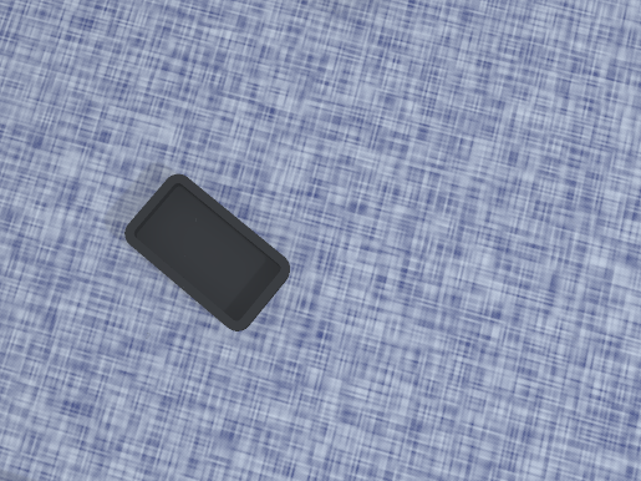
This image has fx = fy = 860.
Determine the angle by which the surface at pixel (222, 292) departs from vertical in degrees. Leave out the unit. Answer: 90
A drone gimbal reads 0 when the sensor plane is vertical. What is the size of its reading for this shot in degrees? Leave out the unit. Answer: 82
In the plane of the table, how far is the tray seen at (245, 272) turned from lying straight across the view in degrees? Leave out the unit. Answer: 39
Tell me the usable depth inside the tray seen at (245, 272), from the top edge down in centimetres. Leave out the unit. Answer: 1
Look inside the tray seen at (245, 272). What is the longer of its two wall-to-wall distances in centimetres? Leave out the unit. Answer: 10
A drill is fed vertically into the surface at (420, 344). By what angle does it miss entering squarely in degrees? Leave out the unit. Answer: 0
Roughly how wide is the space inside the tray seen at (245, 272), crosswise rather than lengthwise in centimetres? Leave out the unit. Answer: 5
